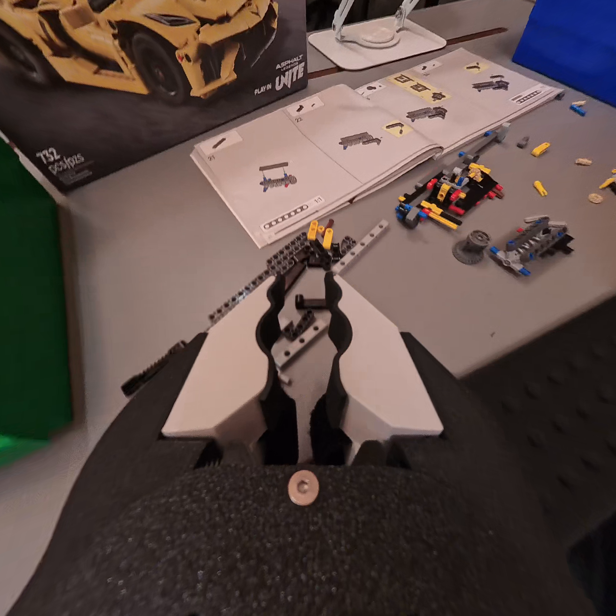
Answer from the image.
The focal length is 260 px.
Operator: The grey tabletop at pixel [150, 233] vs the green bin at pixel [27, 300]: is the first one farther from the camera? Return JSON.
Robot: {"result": true}
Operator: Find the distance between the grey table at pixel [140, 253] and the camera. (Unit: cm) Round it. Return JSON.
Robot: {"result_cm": 26}
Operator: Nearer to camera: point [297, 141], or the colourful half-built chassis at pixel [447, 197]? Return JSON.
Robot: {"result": "colourful half-built chassis at pixel [447, 197]"}
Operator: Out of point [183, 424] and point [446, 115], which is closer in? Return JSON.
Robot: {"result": "point [183, 424]"}
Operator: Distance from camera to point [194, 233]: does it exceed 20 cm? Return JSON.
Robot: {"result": true}
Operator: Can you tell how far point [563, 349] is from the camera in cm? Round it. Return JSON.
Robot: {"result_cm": 19}
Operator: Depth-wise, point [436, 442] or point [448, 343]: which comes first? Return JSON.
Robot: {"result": "point [436, 442]"}
